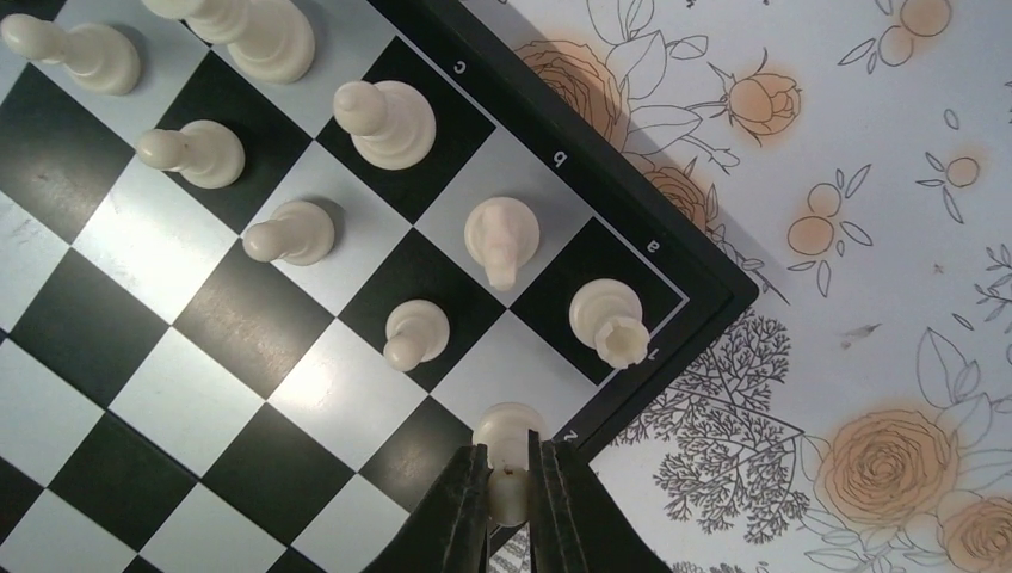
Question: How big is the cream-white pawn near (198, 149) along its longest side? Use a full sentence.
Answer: Based on the photo, the length of the cream-white pawn near (198, 149) is estimated at 0.8 inches.

